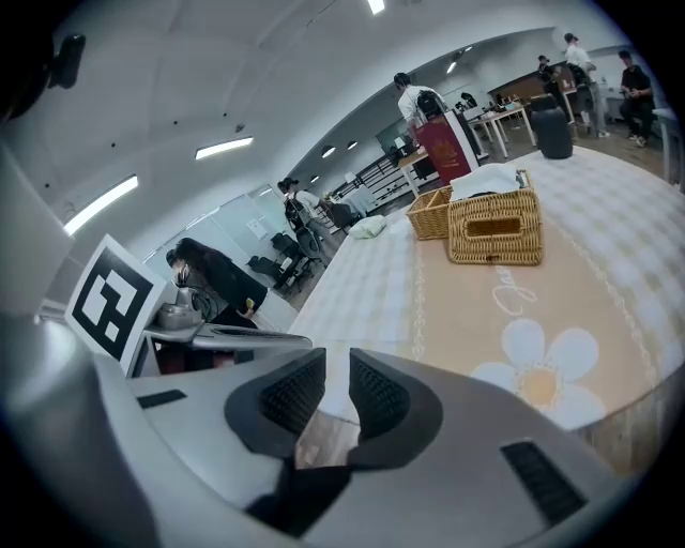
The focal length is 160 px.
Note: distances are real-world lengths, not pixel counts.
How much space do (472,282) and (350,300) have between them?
0.287 meters

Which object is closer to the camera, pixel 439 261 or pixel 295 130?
pixel 439 261

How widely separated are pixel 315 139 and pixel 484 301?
14.171ft

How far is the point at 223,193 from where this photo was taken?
2951 millimetres

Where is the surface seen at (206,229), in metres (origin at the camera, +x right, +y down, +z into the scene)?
(-2.625, -0.816, 2.572)

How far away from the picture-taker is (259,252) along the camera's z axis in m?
3.293

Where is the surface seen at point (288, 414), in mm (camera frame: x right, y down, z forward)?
(-29, 80, 70)

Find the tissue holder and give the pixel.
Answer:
(493, 238)

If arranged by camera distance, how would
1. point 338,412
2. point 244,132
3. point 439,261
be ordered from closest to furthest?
point 338,412 < point 439,261 < point 244,132

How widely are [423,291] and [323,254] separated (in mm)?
2381

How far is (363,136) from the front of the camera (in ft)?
10.949

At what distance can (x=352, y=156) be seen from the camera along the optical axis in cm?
375.1

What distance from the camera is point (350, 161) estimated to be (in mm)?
3844

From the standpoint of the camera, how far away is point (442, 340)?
20.4 cm

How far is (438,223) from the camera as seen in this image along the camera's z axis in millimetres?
352

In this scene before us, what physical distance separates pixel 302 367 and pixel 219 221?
12.601 ft

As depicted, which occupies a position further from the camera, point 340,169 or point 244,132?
point 340,169

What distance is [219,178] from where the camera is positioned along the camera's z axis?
9.568ft
